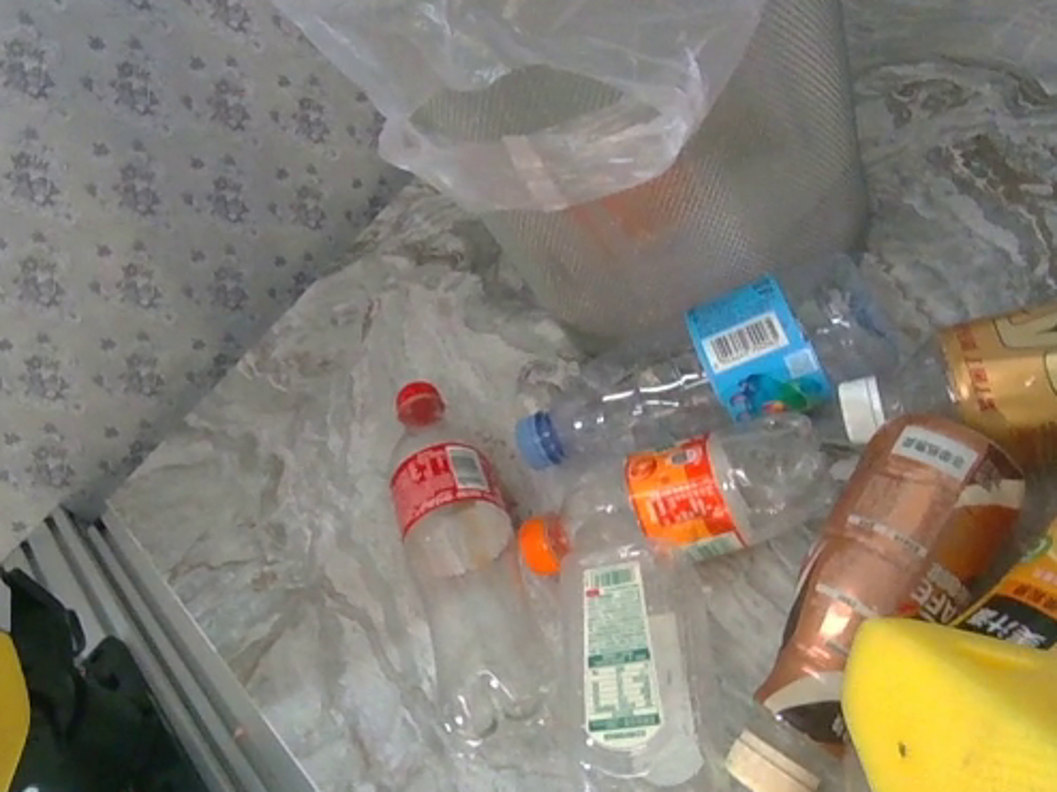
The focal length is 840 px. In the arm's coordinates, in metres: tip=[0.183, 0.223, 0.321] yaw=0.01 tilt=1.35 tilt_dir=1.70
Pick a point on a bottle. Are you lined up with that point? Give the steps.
Bottle: pixel (769, 347)
Where the gripper would land if lowered vertically: below the image
Gap right in the image ≈ 0.062 m
Gap up in the image ≈ 0.255 m
Image right, in the arm's axes = (cos(yaw), sin(yaw)) = (cos(0.01), sin(0.01)) = (1.000, 0.010)
Image up, in the arm's axes = (-sin(yaw), cos(yaw)) = (-0.010, 1.000)
Move = gap right · image right + gap up · image up = 0.062 · (1.000, 0.010) + 0.255 · (-0.010, 1.000) = (0.059, 0.256) m
Goal = tip + move = (0.183, 0.223) + (0.059, 0.256) = (0.242, 0.479) m
Length of the move = √(0.059² + 0.256²) = 0.263 m
Lined up (within 0.02 m)? 0.263 ≥ 0.02, so no
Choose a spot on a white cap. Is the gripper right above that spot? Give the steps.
White cap: pixel (758, 767)
Where the gripper would land if lowered vertically: below the image
Gap right in the image ≈ -0.008 m
Gap up in the image ≈ 0.092 m
Image right, in the arm's axes = (cos(yaw), sin(yaw)) = (cos(0.01), sin(0.01)) = (1.000, 0.010)
Image up, in the arm's axes = (-sin(yaw), cos(yaw)) = (-0.010, 1.000)
Move = gap right · image right + gap up · image up = -0.008 · (1.000, 0.010) + 0.092 · (-0.010, 1.000) = (-0.009, 0.092) m
Goal = tip + move = (0.183, 0.223) + (-0.009, 0.092) = (0.174, 0.315) m
Length of the move = √((-0.009)² + 0.092²) = 0.092 m
Lined up (within 0.02 m)? 0.092 ≥ 0.02, so no
